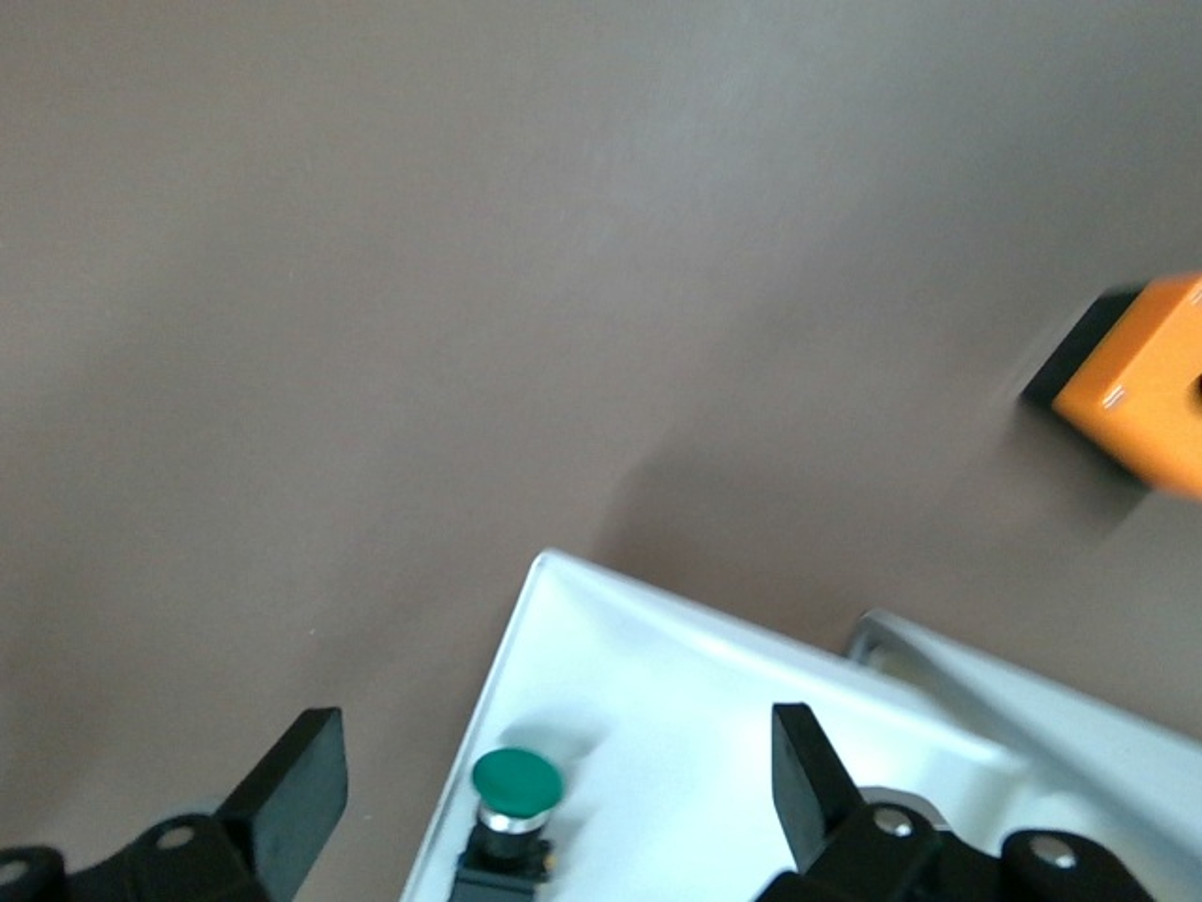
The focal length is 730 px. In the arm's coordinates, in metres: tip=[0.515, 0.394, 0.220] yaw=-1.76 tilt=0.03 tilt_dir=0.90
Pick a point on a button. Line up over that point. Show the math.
Button: at (515, 790)
Where the gripper would land: (583, 565)
Error right in the image ~ -0.027 m
Error up in the image ~ -0.086 m
Image right, in the arm's axes = (cos(yaw), sin(yaw)) = (cos(-1.76), sin(-1.76)) = (-0.188, -0.982)
Image up, in the arm's axes = (-sin(yaw), cos(yaw)) = (0.982, -0.188)
Move = error right * image right + error up * image up = -0.027 * (-0.188, -0.982) + (-0.086) * (0.982, -0.188) = (-0.079, 0.043) m
Goal = tip + move = (0.515, 0.394) + (-0.079, 0.043) = (0.436, 0.437) m
Distance to move = sqrt((-0.079)**2 + 0.043**2) = 0.090 m
Lined up before the move (within 0.02 m)? 0.090 >= 0.02, so no
